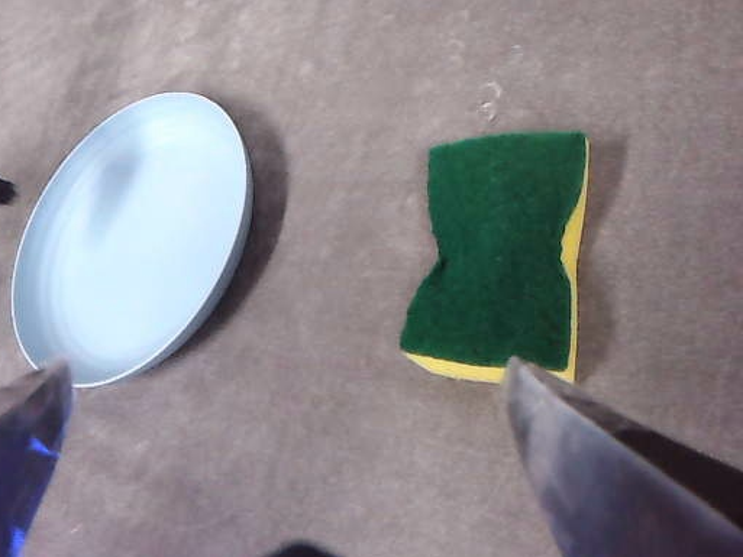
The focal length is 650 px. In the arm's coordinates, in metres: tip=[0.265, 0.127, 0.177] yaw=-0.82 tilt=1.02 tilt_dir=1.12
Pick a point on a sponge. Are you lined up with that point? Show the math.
Sponge: pixel (497, 300)
Going straight down, the gripper lands at: (504, 511)
Error right in the picture: about 0.020 m
Error up in the picture: about 0.069 m
Picture right, in the arm's axes = (cos(yaw), sin(yaw)) = (cos(-0.82), sin(-0.82)) = (0.682, -0.731)
Picture up, in the arm's axes = (-sin(yaw), cos(yaw)) = (0.731, 0.682)
Move = error right * picture right + error up * picture up = 0.020 * (0.682, -0.731) + 0.069 * (0.731, 0.682) = (0.064, 0.032) m
Goal = tip + move = (0.265, 0.127) + (0.064, 0.032) = (0.329, 0.159) m
Distance to move = sqrt(0.064^2 + 0.032^2) = 0.072 m
Lined up (within 0.02 m)? 0.072 >= 0.02, so no
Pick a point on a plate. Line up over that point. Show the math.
Plate: pixel (136, 230)
Going straight down, the gripper lands at: (504, 511)
Error right in the picture: about -0.208 m
Error up in the picture: about 0.192 m
Picture right, in the arm's axes = (cos(yaw), sin(yaw)) = (cos(-0.82), sin(-0.82)) = (0.682, -0.731)
Picture up, in the arm's axes = (-sin(yaw), cos(yaw)) = (0.731, 0.682)
Move = error right * picture right + error up * picture up = -0.208 * (0.682, -0.731) + 0.192 * (0.731, 0.682) = (-0.002, 0.283) m
Goal = tip + move = (0.265, 0.127) + (-0.002, 0.283) = (0.263, 0.410) m
Distance to move = sqrt((-0.002)^2 + 0.283^2) = 0.283 m
Lined up before moving (within 0.02 m)? 0.283 >= 0.02, so no
